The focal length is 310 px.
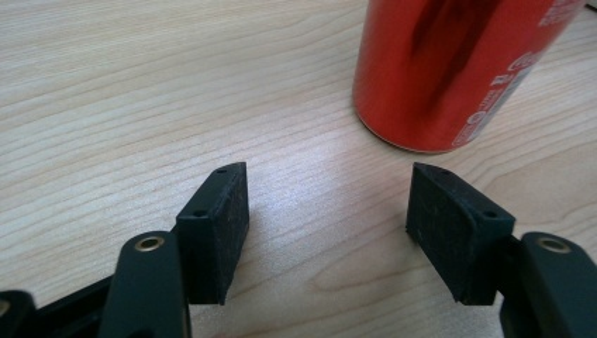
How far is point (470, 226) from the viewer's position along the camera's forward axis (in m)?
0.072

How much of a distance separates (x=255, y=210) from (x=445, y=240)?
86mm

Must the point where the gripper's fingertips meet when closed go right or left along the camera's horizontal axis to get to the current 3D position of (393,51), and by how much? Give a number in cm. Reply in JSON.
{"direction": "right", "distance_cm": 3.1}

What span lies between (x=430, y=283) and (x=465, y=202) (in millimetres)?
77

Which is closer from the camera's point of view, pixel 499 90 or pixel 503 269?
pixel 503 269

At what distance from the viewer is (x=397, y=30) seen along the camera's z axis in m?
0.123

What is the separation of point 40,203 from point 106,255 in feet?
0.138

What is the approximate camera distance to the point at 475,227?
71 mm

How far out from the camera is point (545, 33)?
0.106 metres

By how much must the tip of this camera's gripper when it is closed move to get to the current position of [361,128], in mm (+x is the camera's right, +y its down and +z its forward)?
(28, -31, 69)

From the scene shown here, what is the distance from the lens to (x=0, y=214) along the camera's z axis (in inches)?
5.10

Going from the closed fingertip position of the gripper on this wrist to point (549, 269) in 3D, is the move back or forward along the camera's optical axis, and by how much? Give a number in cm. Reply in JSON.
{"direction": "back", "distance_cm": 5.6}

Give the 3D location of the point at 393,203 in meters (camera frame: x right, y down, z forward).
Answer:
(0.049, 0.018, 0.158)

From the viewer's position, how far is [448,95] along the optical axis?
0.427ft

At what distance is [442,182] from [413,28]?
6.5 centimetres

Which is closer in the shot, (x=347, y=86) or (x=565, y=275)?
(x=565, y=275)

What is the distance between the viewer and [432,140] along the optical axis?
6.09 inches

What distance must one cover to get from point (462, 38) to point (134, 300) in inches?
4.95

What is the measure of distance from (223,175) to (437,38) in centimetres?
9.3

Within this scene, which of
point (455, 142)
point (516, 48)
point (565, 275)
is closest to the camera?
point (565, 275)

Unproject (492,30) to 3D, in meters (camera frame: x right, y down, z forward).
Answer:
(0.067, -0.048, 0.104)

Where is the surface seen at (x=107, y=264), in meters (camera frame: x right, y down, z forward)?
(-0.078, 0.038, 0.123)

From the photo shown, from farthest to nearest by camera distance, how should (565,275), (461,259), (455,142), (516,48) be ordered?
(455,142) → (516,48) → (461,259) → (565,275)

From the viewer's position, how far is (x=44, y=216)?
0.131m

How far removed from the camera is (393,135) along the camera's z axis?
16.2 centimetres

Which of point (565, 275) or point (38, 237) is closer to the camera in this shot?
point (565, 275)

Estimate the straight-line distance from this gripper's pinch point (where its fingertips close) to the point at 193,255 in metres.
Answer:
0.056
